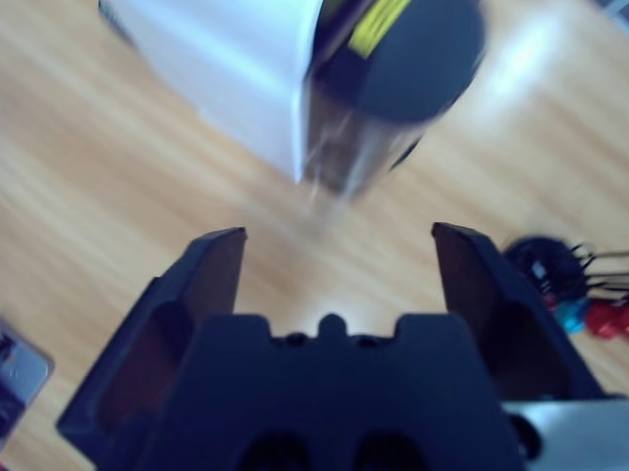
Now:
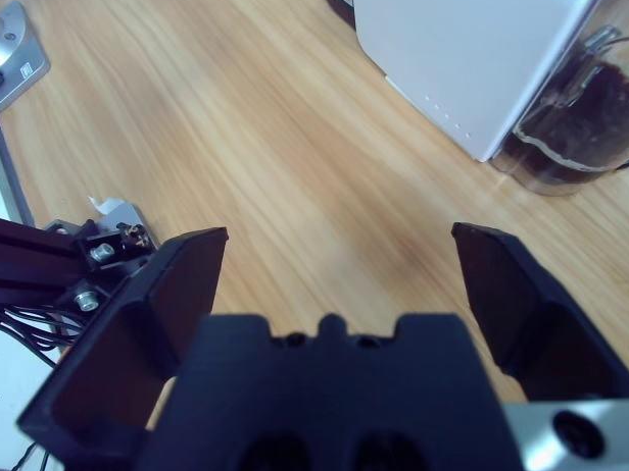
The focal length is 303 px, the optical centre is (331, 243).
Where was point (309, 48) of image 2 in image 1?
[111, 87]
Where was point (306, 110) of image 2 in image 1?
[127, 156]
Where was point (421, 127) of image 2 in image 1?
[242, 157]
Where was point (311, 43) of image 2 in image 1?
[112, 81]
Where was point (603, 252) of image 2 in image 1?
[393, 233]
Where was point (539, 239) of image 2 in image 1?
[349, 234]
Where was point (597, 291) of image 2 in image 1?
[393, 261]
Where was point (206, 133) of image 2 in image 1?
[22, 198]
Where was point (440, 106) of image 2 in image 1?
[249, 142]
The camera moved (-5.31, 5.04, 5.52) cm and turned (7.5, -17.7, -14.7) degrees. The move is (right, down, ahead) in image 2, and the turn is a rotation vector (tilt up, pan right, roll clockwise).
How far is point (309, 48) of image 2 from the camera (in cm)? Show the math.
Match in image 1: (111, 87)
Lens distortion: small
Without the rotation = (111, 87) rotated by (-7.5, 17.7, 14.7) degrees = (270, 120)
Parallax in y = 120 - 48 = 72 px
Pixels from centre = 120 - 243 = -123 px
Depth = (focal length * move down - pixels from centre * move ahead) / parallax = (303 * 5.04 - (-123) * 5.52) / 72 = (1527.12 - (-678.96)) / 72 = 2206.08 / 72 = 30.6 cm
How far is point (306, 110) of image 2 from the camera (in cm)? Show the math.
Match in image 1: (127, 156)
Lens distortion: small
Without the rotation = (127, 156) rotated by (-7.5, 17.7, 14.7) degrees = (265, 175)
Parallax in y = 175 - 110 = 65 px
Pixels from centre = 175 - 243 = -68 px
Depth = (focal length * move down - pixels from centre * move ahead) / parallax = (303 * 5.04 - (-68) * 5.52) / 65 = (1527.12 - (-375.36)) / 65 = 1902.48 / 65 = 29.3 cm
